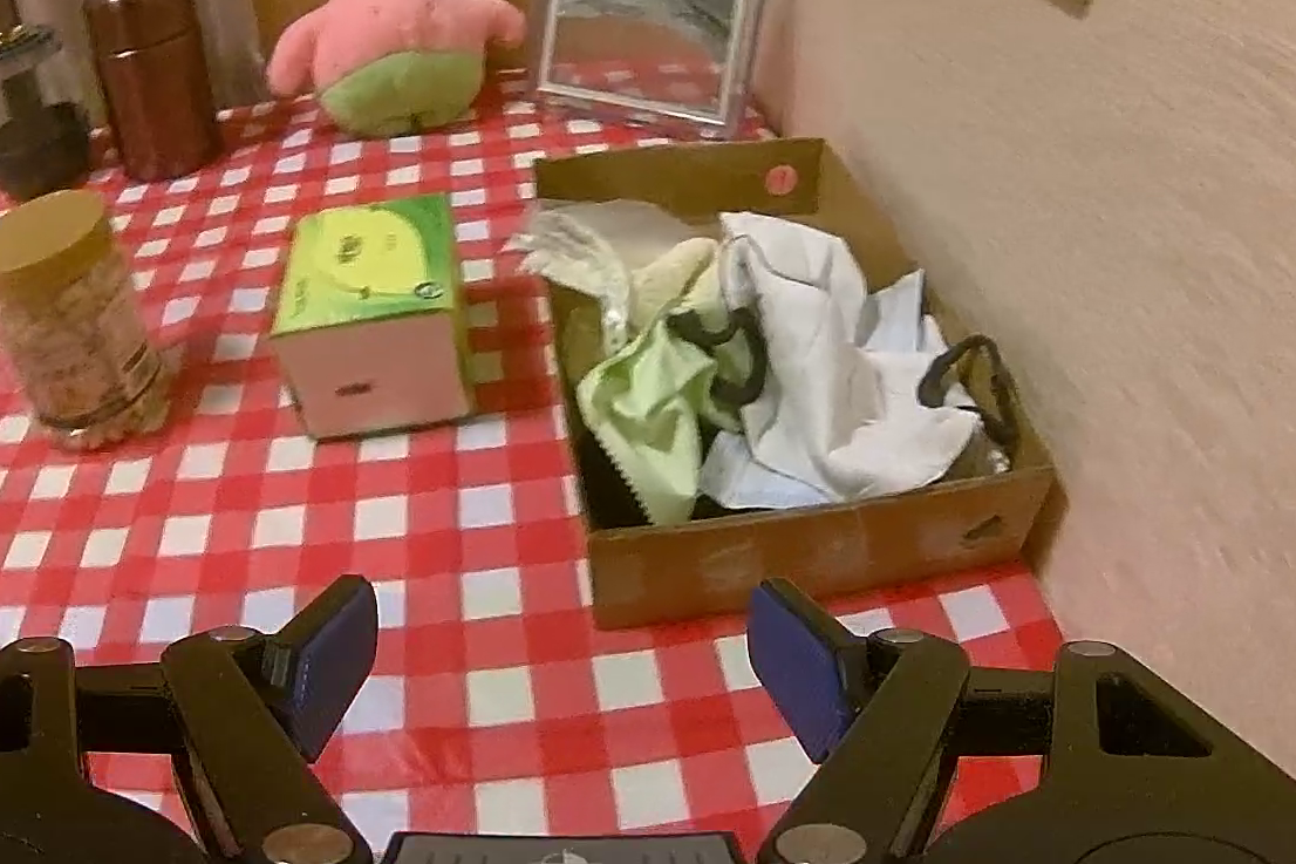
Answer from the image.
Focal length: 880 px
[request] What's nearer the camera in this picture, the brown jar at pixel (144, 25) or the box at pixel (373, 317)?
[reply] The box.
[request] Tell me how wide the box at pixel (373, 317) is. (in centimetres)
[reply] 10.1 centimetres.
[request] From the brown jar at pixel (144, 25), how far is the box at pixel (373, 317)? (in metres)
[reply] 0.481 metres.
